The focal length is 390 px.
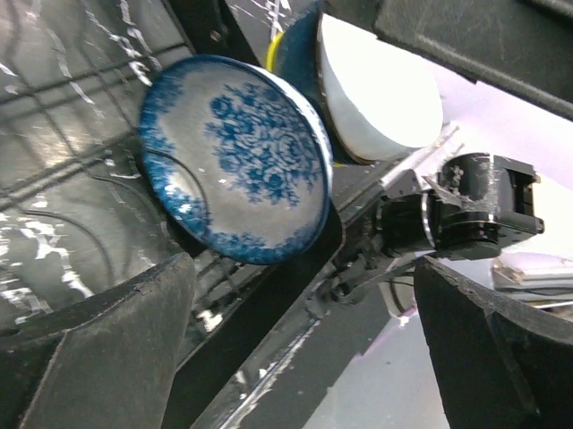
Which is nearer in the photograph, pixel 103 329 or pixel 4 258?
pixel 103 329

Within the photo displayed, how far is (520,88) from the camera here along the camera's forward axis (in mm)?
107

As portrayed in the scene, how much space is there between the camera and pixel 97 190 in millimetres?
229

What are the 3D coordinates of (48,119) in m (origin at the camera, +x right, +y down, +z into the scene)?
(-0.130, -0.052, 0.219)

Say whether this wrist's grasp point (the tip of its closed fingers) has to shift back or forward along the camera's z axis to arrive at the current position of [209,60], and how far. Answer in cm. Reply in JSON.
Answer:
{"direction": "forward", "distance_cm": 4.6}

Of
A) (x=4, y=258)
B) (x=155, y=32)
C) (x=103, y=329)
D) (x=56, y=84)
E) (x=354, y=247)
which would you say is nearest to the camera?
(x=103, y=329)

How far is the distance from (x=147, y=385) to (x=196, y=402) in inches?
4.05

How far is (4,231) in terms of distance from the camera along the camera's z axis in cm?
19.7

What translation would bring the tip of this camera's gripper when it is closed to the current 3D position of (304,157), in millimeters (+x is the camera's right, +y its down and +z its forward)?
(4, -51, 68)

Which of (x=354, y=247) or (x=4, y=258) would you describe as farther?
(x=354, y=247)

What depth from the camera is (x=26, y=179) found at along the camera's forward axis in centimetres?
20.7

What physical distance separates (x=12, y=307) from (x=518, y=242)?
1.169 feet

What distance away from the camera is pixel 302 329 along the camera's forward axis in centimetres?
31.7

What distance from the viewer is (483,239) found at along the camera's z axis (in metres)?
0.306

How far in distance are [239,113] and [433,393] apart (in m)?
0.399

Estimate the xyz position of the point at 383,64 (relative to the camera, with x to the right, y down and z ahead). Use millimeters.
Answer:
(65, -100, 256)

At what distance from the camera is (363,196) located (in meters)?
0.401

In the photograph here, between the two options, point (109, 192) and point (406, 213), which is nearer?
point (109, 192)

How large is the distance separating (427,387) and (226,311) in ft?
0.953

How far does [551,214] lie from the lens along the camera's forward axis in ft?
1.023

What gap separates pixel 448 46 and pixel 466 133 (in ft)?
1.823

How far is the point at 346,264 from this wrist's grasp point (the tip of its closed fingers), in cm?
21.7

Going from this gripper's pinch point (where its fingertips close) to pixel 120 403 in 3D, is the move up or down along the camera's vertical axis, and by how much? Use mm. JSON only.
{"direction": "down", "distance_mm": 26}

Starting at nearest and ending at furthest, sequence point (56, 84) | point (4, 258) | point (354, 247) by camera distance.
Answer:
point (4, 258), point (56, 84), point (354, 247)

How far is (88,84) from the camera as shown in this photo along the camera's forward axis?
236 millimetres

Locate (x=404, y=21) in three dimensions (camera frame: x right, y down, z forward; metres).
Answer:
(0.032, -0.053, 0.103)

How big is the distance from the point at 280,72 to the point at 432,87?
0.119 m
